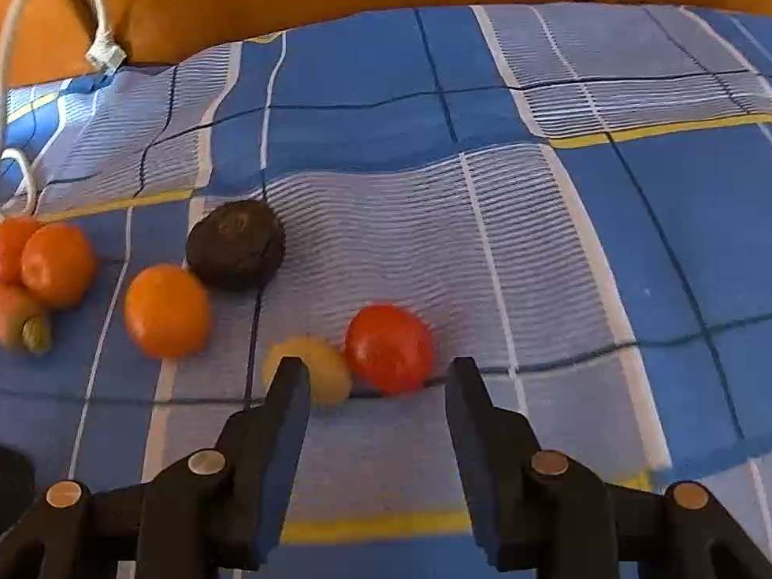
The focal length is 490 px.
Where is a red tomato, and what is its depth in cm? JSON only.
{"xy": [388, 347], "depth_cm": 14.4}
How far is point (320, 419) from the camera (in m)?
0.152
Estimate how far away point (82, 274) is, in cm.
19.4
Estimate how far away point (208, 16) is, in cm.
31.9
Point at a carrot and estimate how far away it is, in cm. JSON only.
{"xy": [8, 311], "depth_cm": 17.4}
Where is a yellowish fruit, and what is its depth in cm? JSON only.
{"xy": [328, 368], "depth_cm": 14.4}
